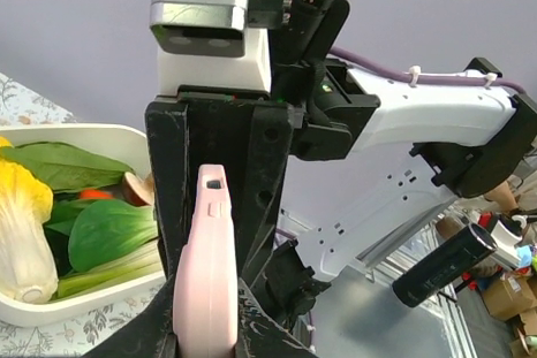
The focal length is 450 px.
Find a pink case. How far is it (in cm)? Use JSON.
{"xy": [205, 294], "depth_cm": 9.6}
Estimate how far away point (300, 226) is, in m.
0.955
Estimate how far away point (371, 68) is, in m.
0.384
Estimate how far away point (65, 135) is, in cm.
65.2
